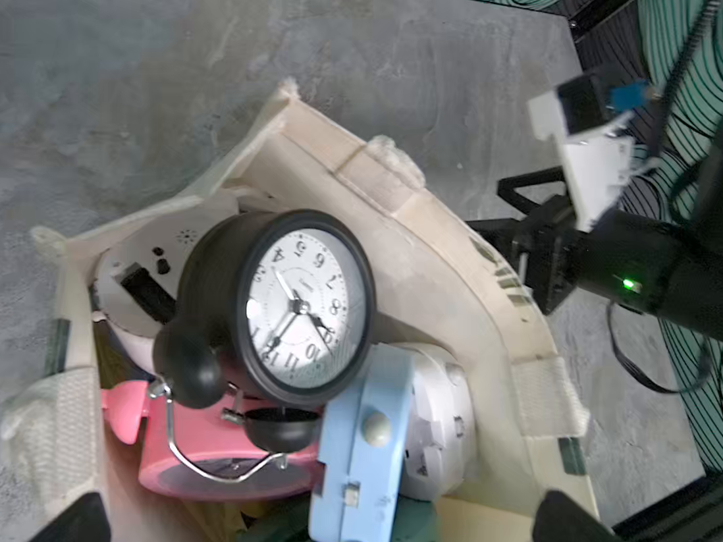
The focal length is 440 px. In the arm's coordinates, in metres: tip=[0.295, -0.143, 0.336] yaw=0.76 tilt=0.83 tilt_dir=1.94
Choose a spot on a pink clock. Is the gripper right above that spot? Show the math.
Pink clock: at (214, 447)
Where the gripper would land: (217, 441)
Offset right in the image ≈ -0.001 m
Offset up in the image ≈ -0.003 m
Image right, in the arm's axes = (cos(yaw), sin(yaw)) = (cos(0.76), sin(0.76)) = (0.725, 0.689)
Image up, in the arm's axes = (-sin(yaw), cos(yaw)) = (-0.689, 0.725)
Move = offset right * image right + offset up * image up = -0.001 * (0.725, 0.689) + (-0.003) * (-0.689, 0.725) = (0.001, -0.003) m
New position = tip + move = (0.295, -0.143) + (0.001, -0.003) = (0.296, -0.146) m
Distance to move = sqrt(0.001^2 + (-0.003)^2) = 0.003 m
Lined up (within 0.02 m)? 0.003 < 0.02, so yes
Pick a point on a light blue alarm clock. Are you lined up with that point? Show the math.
Light blue alarm clock: at (367, 414)
Where the gripper would land: (217, 441)
Offset right in the image ≈ 0.061 m
Offset up in the image ≈ 0.012 m
Image right, in the arm's axes = (cos(yaw), sin(yaw)) = (cos(0.76), sin(0.76)) = (0.725, 0.689)
Image up, in the arm's axes = (-sin(yaw), cos(yaw)) = (-0.689, 0.725)
Move = offset right * image right + offset up * image up = 0.061 * (0.725, 0.689) + 0.012 * (-0.689, 0.725) = (0.036, 0.051) m
New position = tip + move = (0.295, -0.143) + (0.036, 0.051) = (0.331, -0.092) m
Distance to move = sqrt(0.036^2 + 0.051^2) = 0.062 m
Lined up (within 0.02 m)? 0.062 >= 0.02, so no
